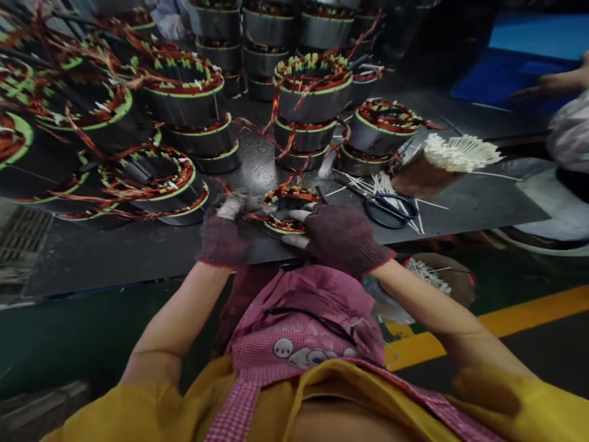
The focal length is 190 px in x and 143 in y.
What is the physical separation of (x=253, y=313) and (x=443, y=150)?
557 mm

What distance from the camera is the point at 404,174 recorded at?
418 mm

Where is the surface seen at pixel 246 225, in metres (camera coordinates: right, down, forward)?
(-0.075, 0.008, 0.284)

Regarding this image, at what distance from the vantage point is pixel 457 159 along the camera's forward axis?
1.069ft

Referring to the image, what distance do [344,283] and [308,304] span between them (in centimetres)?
11.8

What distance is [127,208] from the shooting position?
30.7 cm

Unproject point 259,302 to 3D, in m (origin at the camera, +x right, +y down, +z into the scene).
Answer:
(-0.090, 0.264, 0.467)

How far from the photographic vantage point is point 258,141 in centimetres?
49.2

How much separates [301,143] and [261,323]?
0.503 meters

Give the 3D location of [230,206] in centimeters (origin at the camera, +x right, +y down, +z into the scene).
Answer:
(-9.1, -2.7, 25.8)

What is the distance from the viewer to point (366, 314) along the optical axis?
49.7 cm

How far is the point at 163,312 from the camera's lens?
0.246 metres

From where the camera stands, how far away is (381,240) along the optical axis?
39.1 centimetres

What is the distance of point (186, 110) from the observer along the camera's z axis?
0.844 feet

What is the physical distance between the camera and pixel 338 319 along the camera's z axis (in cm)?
43.3
